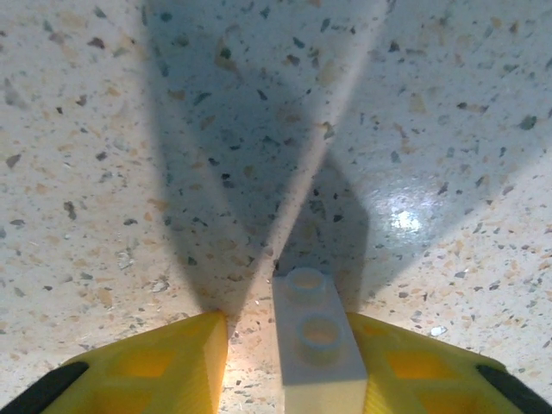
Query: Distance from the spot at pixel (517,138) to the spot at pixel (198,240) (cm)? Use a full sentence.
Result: As the crow flies, the spot at pixel (198,240) to the spot at pixel (517,138) is 7.7 centimetres.
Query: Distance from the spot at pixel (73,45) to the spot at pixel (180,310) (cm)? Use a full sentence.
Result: As the crow flies, the spot at pixel (180,310) to the spot at pixel (73,45) is 6.4 centimetres.
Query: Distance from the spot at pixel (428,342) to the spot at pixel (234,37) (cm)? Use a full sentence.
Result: As the crow flies, the spot at pixel (234,37) to the spot at pixel (428,342) is 7.3 centimetres.
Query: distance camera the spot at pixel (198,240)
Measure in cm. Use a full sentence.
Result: The z-distance from the camera to the spot at pixel (198,240) is 8.0 centimetres.
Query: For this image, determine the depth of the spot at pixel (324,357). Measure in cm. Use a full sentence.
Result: Seen from the camera, the spot at pixel (324,357) lies at a depth of 6.4 centimetres.
